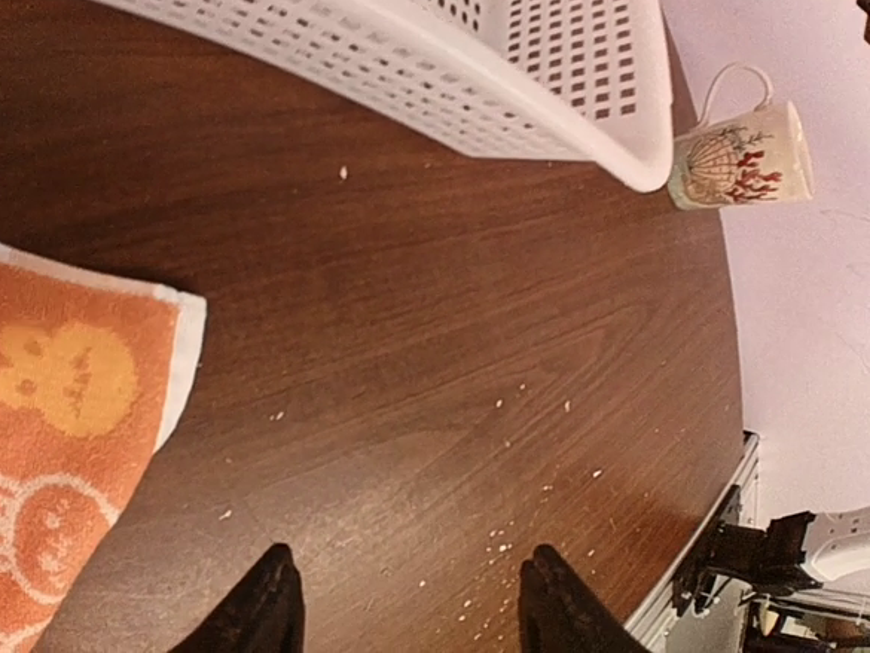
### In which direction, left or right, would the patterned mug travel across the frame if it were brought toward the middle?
Left

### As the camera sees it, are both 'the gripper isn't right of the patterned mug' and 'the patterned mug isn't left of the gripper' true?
Yes

